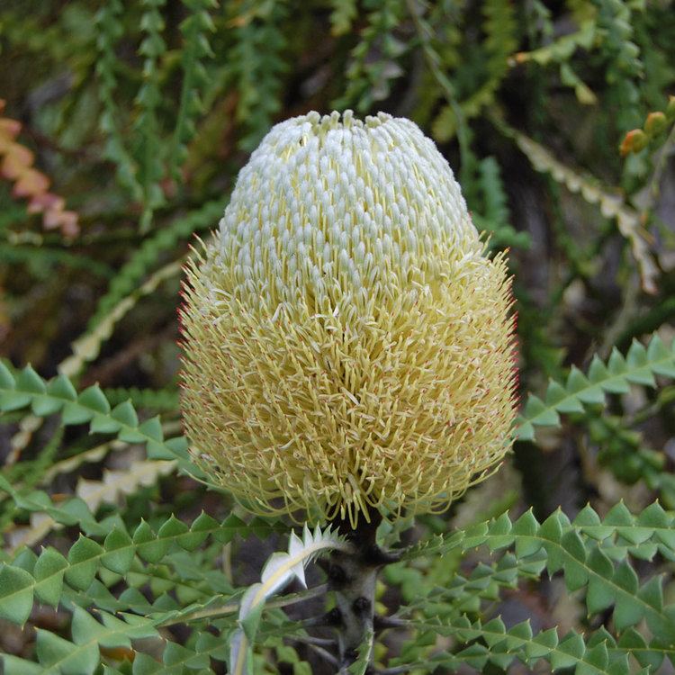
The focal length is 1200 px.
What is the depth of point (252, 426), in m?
0.337
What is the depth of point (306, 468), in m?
0.338
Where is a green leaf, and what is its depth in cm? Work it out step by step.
Location: (49, 576)
Edges: (47, 604), (51, 548)
Size in the image = sqrt((51 - 47)**2 + (604 - 548)**2) = 56 px
Physical size ~ 1.5 cm
Depth = focal length * physical size / size in the image = 1200 * 1.5 / 56 = 32.1 cm
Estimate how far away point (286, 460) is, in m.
0.339
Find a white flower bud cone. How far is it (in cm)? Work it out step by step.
Location: (347, 327)
Edges: (344, 114), (355, 525)
Size in the image = sqrt((355 - 344)**2 + (525 - 114)**2) = 411 px
Physical size ~ 11.5 cm
Depth = focal length * physical size / size in the image = 1200 * 11.5 / 411 = 33.6 cm
